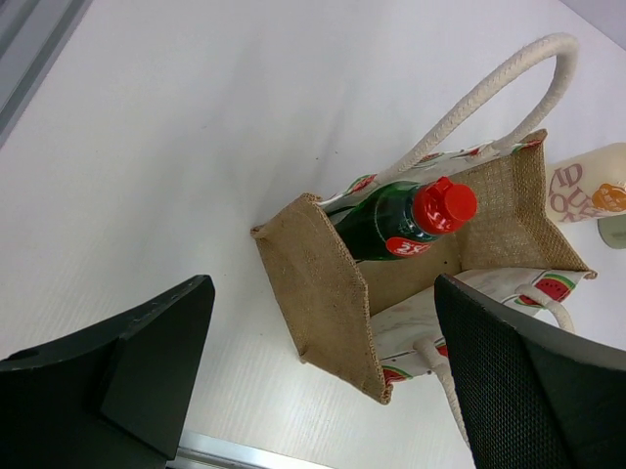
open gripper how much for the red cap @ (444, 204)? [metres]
Close to 0.033 m.

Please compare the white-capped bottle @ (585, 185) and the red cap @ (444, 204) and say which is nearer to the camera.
The red cap is the nearer one.

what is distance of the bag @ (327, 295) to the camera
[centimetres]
Looks like 25.2 cm.

